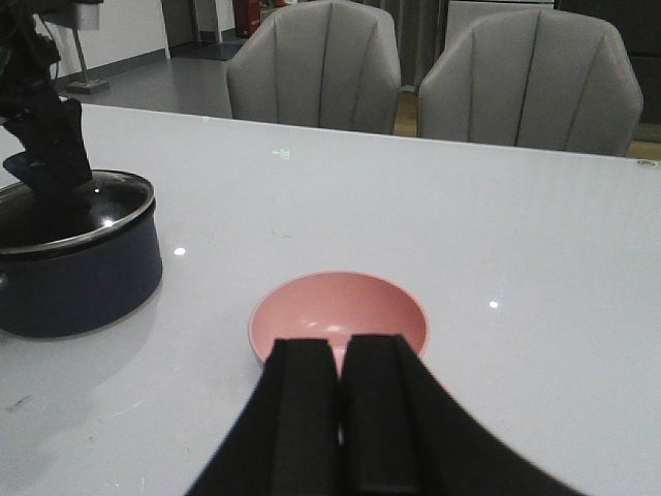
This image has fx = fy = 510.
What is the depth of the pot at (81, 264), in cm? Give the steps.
Physical size ≈ 12.8 cm
Edges: (81, 187), (81, 332)
Size in the image = 332 - 187 = 145 px
Distance = focal length * physical size / size in the image = 510 * 12.8 / 145 = 45.0 cm
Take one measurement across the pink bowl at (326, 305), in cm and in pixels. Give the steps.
Physical size ≈ 13.1 cm
Edges: (250, 321), (426, 321)
Size in the image = 426 - 250 = 176 px
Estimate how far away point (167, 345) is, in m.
0.44
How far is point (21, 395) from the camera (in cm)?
39.4
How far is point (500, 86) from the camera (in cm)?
123.1
